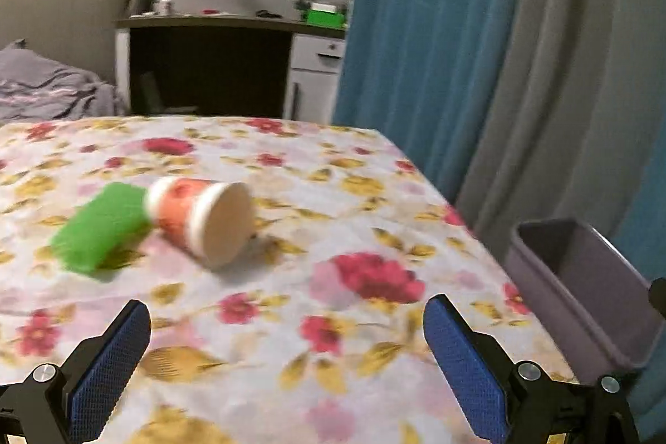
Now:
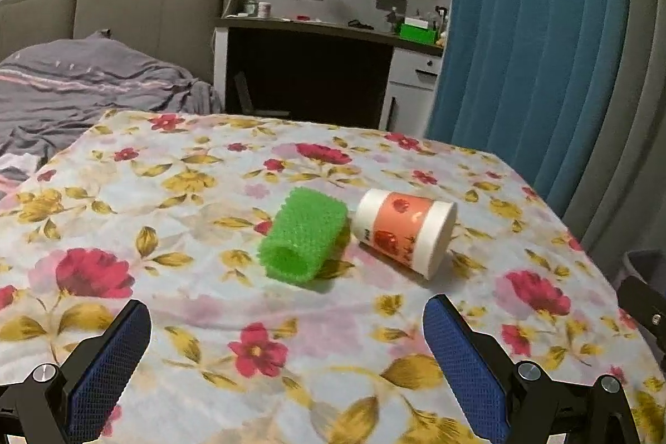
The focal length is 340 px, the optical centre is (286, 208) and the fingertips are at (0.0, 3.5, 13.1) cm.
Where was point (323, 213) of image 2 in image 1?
[123, 206]
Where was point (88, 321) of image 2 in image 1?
out of view
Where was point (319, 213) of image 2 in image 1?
[116, 206]
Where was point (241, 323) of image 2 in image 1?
[30, 310]
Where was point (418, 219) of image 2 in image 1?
[187, 204]
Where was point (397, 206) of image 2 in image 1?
[176, 192]
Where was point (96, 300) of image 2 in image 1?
out of view
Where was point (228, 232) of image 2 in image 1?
[48, 230]
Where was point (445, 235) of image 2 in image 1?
[227, 219]
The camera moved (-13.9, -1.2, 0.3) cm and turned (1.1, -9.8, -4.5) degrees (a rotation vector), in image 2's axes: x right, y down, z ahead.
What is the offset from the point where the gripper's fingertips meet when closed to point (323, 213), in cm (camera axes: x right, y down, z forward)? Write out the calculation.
Same point in image 1: (123, 206)
Lens distortion: too large to triangulate
Depth ~ 31.8 cm
Right of the camera = (x - centre x) * depth / focal length = (323 - 286) * 31.8 / 340 = 3.5 cm
Down from the camera = (y - centre y) * depth / focal length = (213 - 208) * 31.8 / 340 = 0.5 cm
From the fingertips = (right, down, depth) - fingertips = (3.5, 0.5, 31.8) - (0.0, 3.5, 13.1) = (3.5, -3.0, 18.7) cm
If I closed now, would that point be between the fingertips? no
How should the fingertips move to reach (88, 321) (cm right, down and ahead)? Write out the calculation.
Same point in image 1: out of view, so can't triangulate
Depth ~ 20.7 cm
Right of the camera ~ -14.5 cm
Down from the camera ~ 8.2 cm
From the fingertips = (right, down, depth) - fingertips = (-14.5, 8.2, 20.7) - (0.0, 3.5, 13.1) = (-14.5, 4.7, 7.6) cm
If I closed now, would that point be between the fingertips? no
